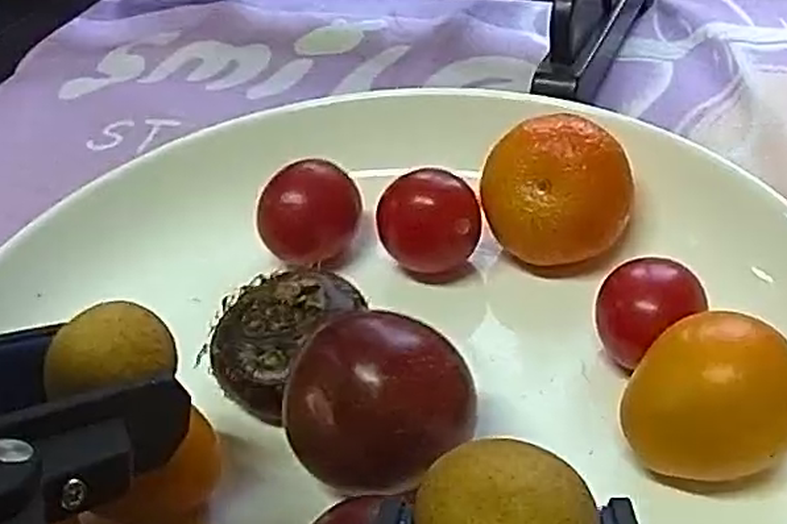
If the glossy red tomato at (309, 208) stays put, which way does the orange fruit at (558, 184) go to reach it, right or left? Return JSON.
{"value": "left"}
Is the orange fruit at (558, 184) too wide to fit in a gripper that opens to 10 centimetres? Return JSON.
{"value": false}
